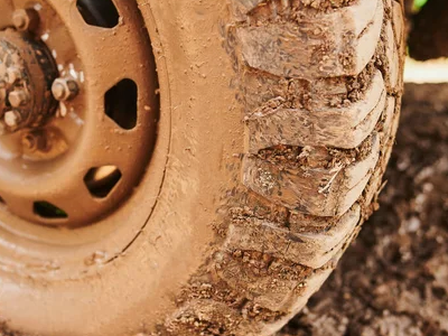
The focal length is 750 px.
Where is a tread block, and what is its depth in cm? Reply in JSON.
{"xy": [317, 40], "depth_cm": 53.3}
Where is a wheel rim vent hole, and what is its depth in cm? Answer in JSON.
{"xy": [96, 5], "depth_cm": 67.3}
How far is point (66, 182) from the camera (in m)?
0.712
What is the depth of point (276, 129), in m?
0.560
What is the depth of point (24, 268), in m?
0.762
